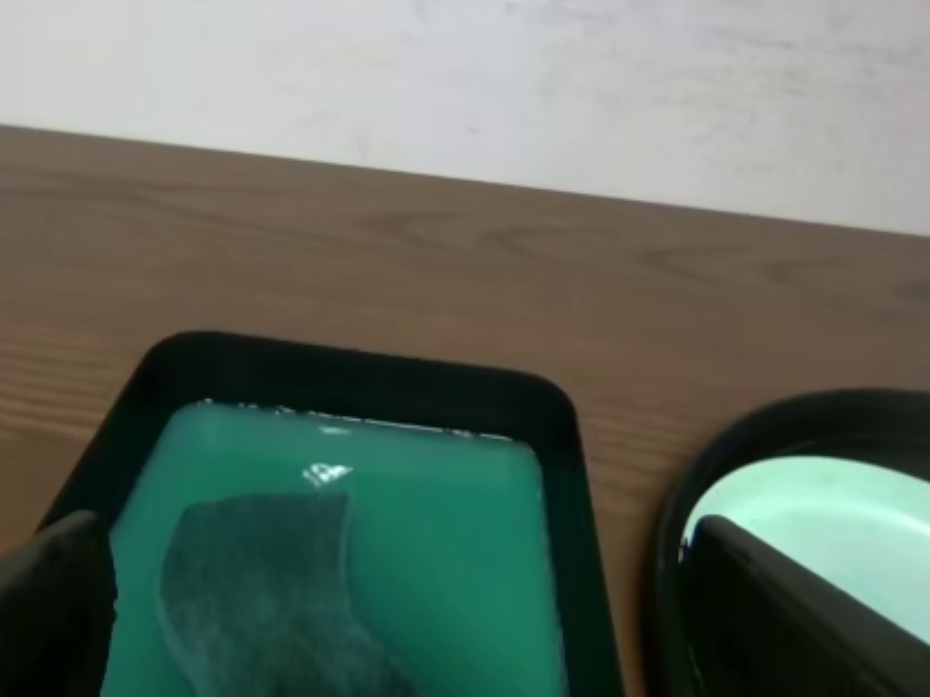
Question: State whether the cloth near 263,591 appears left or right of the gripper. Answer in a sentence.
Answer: The lateral correction needed for the cloth near 263,591 is to the left.

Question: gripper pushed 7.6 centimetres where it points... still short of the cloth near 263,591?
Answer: yes

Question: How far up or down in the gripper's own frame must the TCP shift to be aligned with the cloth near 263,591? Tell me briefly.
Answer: It's 11.7 centimetres down in the gripper's frame.

